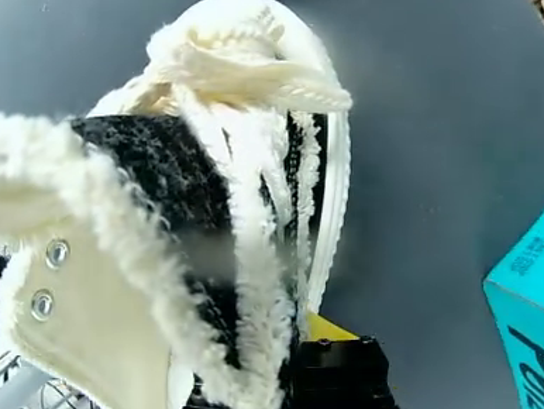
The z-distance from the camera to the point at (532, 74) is 202 millimetres.
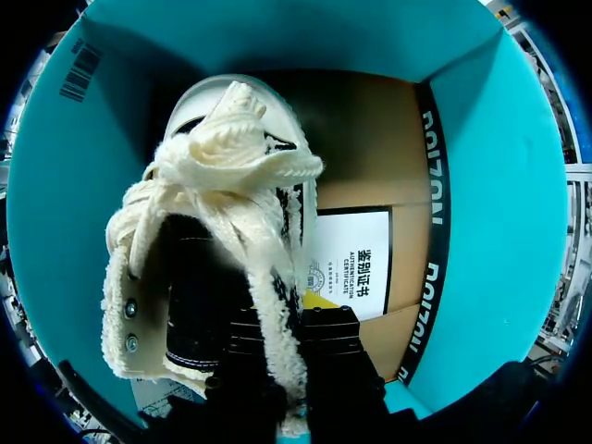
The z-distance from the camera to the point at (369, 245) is 170 millimetres.
